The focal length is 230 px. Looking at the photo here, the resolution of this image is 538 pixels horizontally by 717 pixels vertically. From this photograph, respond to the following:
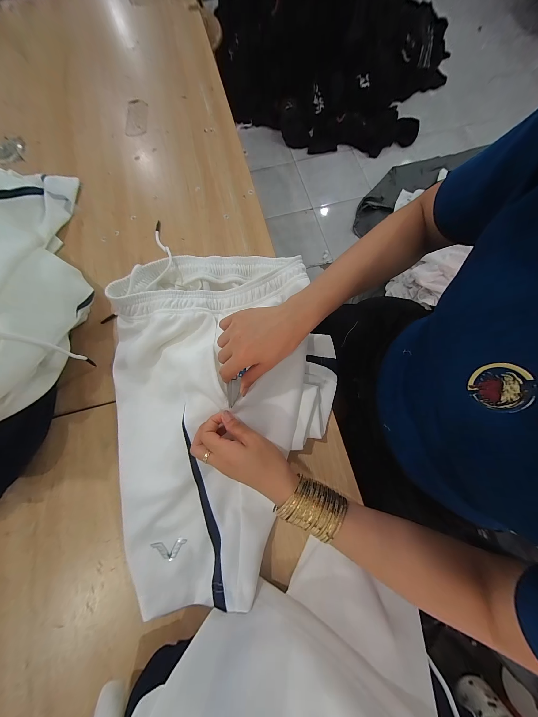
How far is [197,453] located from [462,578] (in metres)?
0.288

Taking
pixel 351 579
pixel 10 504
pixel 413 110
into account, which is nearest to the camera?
pixel 351 579

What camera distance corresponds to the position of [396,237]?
0.281 m

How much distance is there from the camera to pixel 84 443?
347 millimetres

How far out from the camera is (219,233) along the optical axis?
0.446 m

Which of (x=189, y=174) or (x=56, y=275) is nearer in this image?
(x=56, y=275)

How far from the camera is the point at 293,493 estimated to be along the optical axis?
24.9 centimetres

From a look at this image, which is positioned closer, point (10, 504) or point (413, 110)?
point (10, 504)

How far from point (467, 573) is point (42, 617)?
1.635ft

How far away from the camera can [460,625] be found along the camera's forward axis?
0.208 metres

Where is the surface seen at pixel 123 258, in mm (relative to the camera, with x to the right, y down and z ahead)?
(-275, -189, 433)

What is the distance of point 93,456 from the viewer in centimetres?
34.3

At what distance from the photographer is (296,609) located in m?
0.263

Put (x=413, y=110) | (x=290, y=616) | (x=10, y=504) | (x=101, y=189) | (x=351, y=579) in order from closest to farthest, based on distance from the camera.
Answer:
(x=290, y=616) < (x=351, y=579) < (x=10, y=504) < (x=101, y=189) < (x=413, y=110)

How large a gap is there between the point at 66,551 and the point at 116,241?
503mm

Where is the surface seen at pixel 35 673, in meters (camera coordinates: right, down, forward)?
(-0.283, 0.382, 0.279)

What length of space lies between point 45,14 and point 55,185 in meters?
0.586

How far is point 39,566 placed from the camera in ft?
1.007

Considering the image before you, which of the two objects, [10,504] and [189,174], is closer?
[10,504]

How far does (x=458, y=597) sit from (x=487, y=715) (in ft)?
2.104

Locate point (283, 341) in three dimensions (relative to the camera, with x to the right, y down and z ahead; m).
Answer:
(0.016, -0.020, 0.261)

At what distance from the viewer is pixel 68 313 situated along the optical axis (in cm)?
33.4

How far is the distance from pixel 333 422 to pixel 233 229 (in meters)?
0.395
